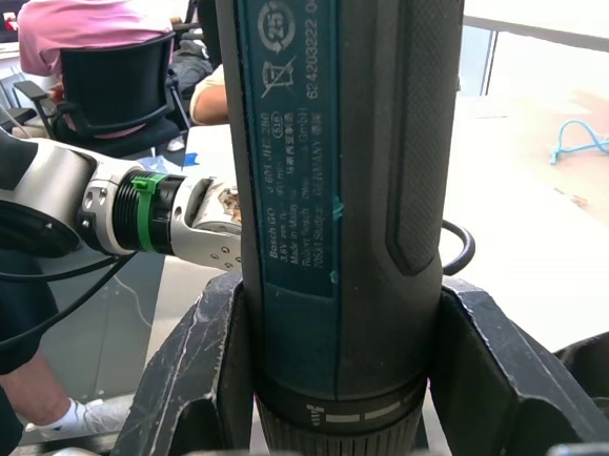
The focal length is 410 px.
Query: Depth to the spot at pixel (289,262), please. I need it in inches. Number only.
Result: 2.6
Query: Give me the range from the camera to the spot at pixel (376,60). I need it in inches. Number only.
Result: 2.2
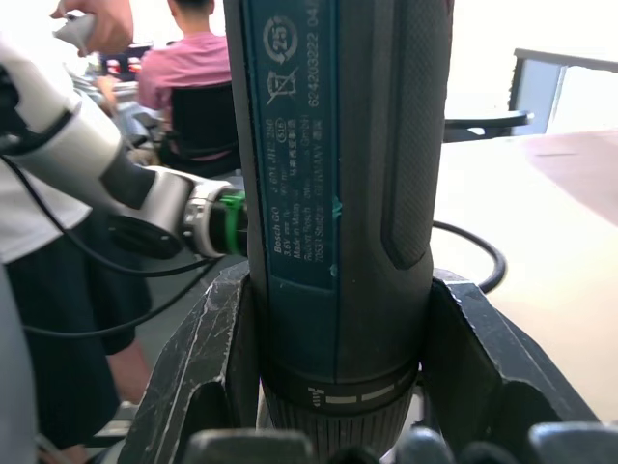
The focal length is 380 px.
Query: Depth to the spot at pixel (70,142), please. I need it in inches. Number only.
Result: 10.7
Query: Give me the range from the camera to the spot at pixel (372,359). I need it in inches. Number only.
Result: 2.9
